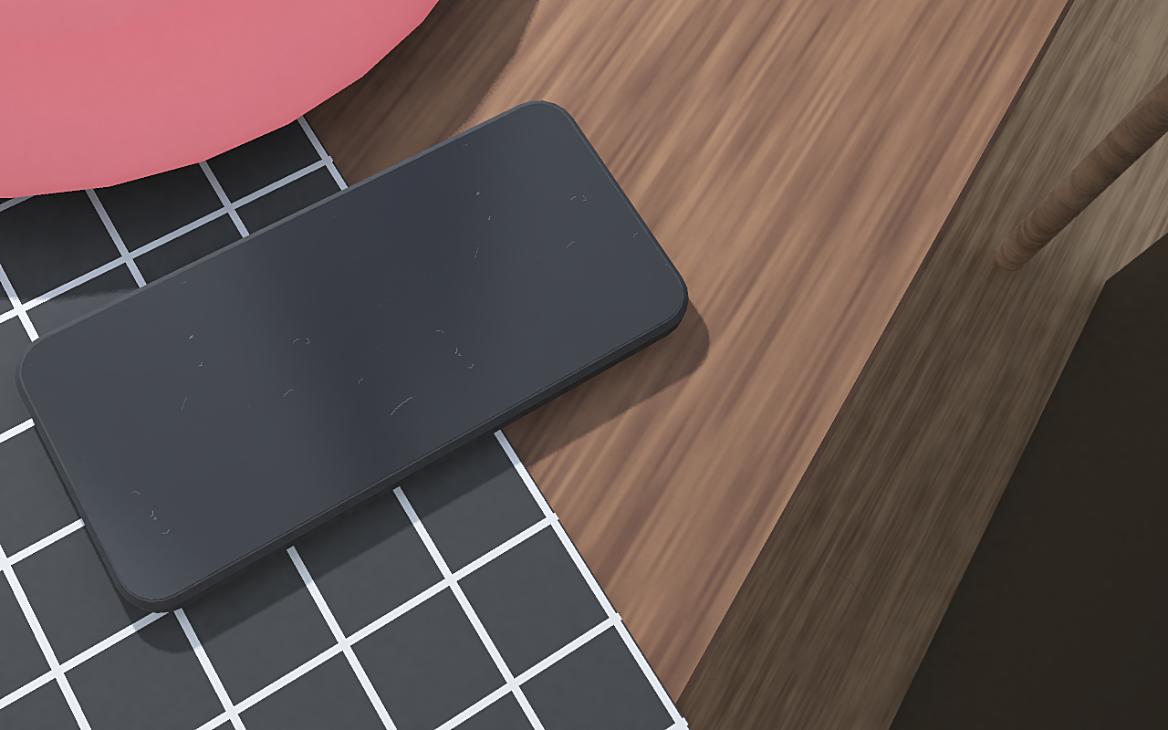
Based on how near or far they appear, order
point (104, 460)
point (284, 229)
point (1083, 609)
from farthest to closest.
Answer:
point (1083, 609)
point (284, 229)
point (104, 460)

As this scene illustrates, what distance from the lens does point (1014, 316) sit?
1.010 m

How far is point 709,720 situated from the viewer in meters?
0.872

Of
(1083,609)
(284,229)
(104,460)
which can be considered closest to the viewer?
(104,460)

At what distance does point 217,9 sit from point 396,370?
4.39 inches

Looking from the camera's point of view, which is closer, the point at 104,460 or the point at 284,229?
the point at 104,460

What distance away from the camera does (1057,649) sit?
2.210 feet

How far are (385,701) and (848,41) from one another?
8.51 inches

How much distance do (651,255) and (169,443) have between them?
0.122 meters

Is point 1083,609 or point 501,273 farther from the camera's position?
point 1083,609

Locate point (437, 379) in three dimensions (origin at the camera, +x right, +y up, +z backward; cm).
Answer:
(-3.5, -0.3, -27.5)

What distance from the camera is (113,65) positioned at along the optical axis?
29.5 centimetres

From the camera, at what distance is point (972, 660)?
796 mm

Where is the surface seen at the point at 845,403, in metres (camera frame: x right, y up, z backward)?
(0.066, -0.010, -0.294)

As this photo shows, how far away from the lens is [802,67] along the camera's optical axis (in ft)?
1.069

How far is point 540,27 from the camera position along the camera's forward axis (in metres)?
0.322

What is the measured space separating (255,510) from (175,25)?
13.2cm

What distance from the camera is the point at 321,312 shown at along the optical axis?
0.278 metres

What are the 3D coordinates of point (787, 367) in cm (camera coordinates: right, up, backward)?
(5.1, -0.1, -29.5)

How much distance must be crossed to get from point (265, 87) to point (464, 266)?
0.067 metres

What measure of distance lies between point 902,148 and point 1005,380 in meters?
0.724

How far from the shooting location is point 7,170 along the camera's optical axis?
0.274m
